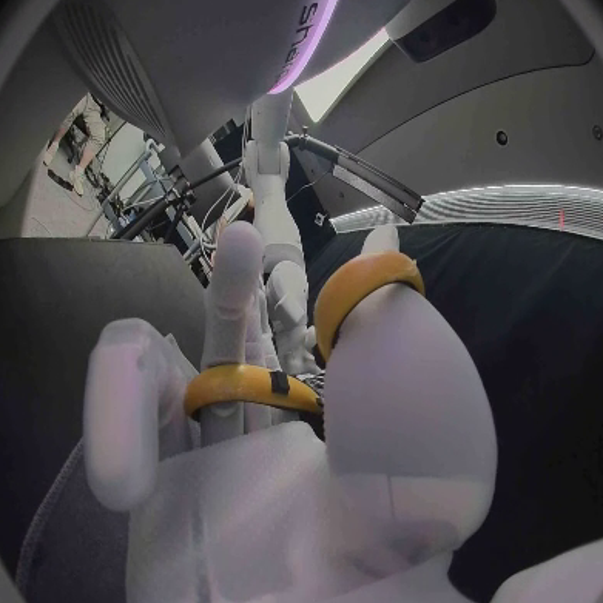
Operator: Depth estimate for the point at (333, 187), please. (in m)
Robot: about 2.346 m
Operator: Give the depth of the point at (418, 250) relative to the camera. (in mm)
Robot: about 1479 mm
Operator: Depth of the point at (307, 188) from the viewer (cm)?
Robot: about 268.5 cm
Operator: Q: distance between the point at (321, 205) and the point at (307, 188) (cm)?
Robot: about 26.4 cm
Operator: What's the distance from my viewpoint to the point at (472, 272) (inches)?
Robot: about 39.8 in
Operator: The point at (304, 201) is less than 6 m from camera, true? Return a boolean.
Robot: true
